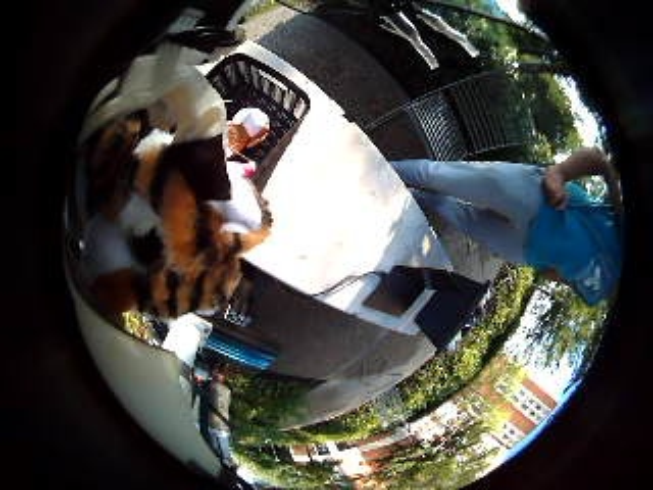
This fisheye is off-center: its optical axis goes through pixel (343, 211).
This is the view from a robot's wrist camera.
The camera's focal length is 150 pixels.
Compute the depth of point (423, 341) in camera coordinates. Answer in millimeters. 2098 mm
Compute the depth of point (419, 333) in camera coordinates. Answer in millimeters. 1936 mm
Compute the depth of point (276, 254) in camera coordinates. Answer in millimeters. 497 mm
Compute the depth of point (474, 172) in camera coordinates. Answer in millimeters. 411 mm
